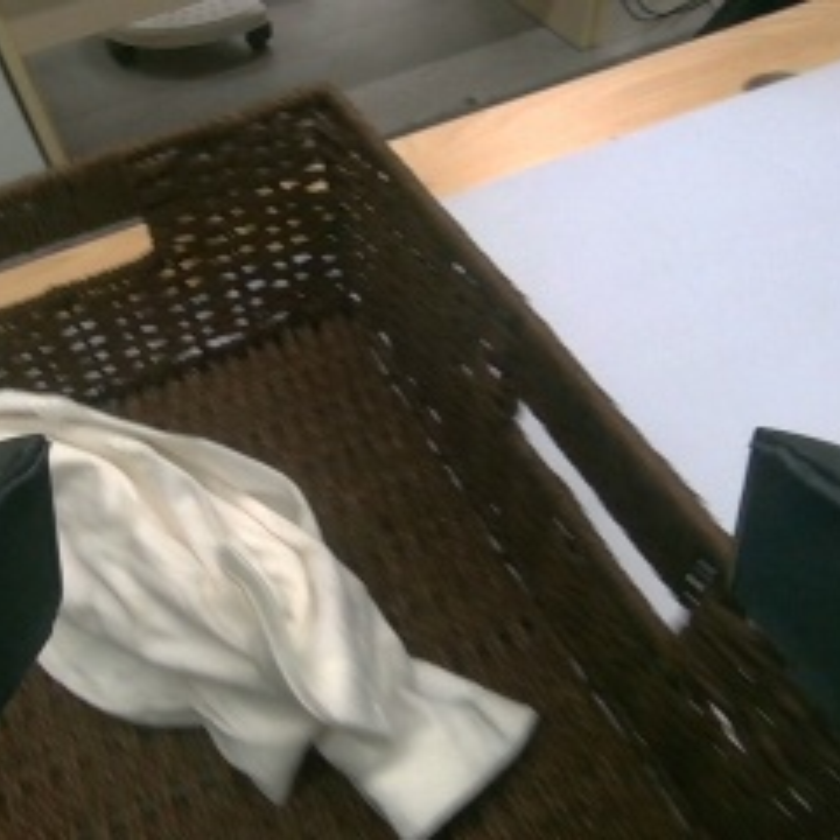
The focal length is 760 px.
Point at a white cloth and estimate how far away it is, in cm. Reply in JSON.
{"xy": [225, 635], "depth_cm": 22.5}
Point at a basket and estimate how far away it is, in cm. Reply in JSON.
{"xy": [316, 334], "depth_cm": 37.3}
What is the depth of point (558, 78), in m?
1.58
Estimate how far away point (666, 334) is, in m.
0.35
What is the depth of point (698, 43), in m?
0.54
